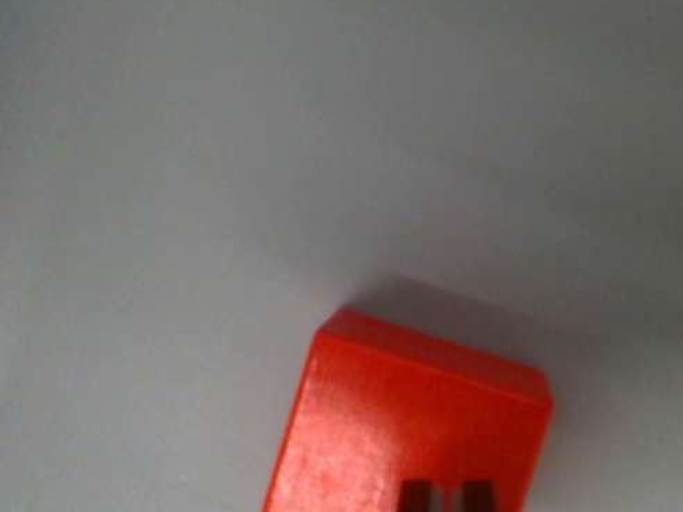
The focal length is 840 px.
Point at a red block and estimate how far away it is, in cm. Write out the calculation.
Location: (396, 405)
Edge pixels: (290, 424), (525, 493)
Size in pixels = √((525 − 290)² + (493 − 424)²) = 245 px
Actual size ≈ 4.3 cm
Distance = focal length × actual size ÷ size in pixels = 840 × 4.3 ÷ 245 = 14.7 cm
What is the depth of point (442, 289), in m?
0.17
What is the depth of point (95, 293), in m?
0.17
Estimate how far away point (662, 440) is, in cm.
16.9
